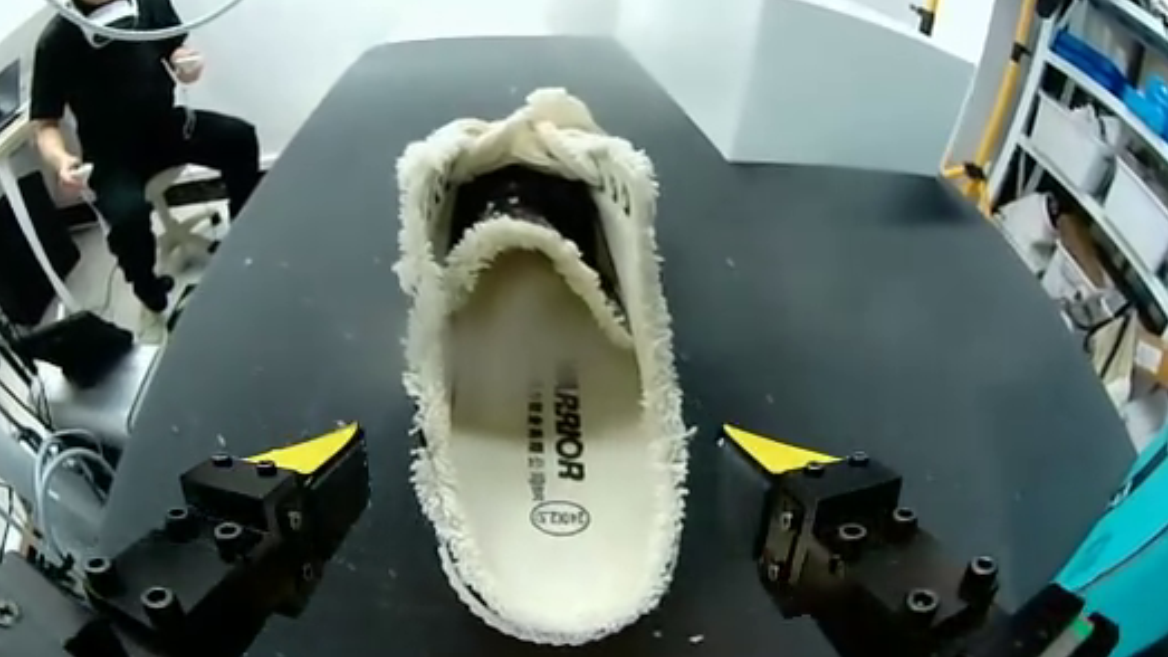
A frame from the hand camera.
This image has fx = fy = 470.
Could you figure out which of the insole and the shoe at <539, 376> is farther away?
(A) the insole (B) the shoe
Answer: B
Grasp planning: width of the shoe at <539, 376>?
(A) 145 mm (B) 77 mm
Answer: B
